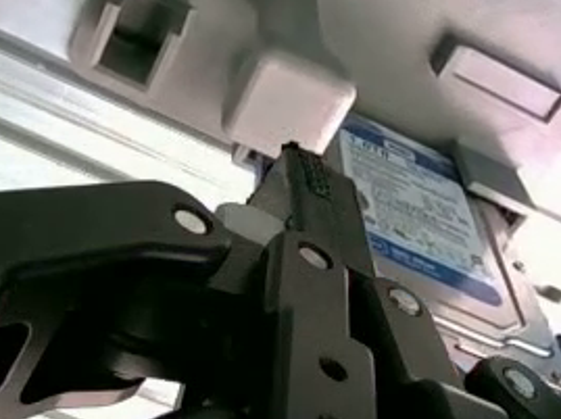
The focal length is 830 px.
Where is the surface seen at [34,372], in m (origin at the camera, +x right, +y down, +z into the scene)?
(-0.033, 0.022, 0.110)

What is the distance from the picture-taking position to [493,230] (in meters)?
0.328

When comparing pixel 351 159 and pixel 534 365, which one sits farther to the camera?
pixel 351 159

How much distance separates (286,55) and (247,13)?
14.1 cm

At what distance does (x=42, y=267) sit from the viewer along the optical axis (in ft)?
0.314

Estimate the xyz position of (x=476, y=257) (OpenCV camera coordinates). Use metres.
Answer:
(0.070, 0.017, 0.299)

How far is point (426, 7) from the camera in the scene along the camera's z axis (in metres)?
0.347

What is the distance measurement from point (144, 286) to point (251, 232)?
0.099 ft

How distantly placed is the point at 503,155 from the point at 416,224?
10.1 centimetres

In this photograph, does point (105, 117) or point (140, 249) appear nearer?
point (140, 249)

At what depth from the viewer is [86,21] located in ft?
1.154

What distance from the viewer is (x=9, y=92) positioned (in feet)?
1.216

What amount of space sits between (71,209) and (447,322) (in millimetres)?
165

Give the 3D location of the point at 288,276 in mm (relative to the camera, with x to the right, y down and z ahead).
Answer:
(1, 9, 116)

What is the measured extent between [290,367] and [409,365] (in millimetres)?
25

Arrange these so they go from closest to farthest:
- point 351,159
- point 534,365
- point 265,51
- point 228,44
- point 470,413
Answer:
1. point 470,413
2. point 265,51
3. point 534,365
4. point 351,159
5. point 228,44

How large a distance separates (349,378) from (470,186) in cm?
26.0

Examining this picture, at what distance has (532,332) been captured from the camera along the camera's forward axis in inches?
10.72

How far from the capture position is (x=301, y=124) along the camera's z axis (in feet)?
0.732

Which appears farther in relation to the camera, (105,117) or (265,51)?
(105,117)

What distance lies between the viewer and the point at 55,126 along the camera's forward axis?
1.244 ft

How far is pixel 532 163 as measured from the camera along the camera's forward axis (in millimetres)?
383

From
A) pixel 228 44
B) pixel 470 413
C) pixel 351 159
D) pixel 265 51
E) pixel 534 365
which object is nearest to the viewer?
pixel 470 413
